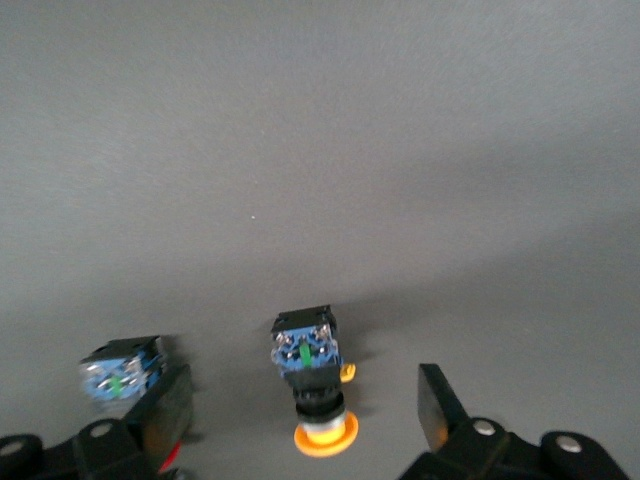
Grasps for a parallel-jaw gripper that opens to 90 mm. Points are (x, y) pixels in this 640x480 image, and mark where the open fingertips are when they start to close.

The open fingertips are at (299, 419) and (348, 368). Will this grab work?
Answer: No

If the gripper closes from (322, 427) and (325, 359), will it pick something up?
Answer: No

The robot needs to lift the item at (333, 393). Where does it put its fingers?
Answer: [[271, 377], [371, 360]]

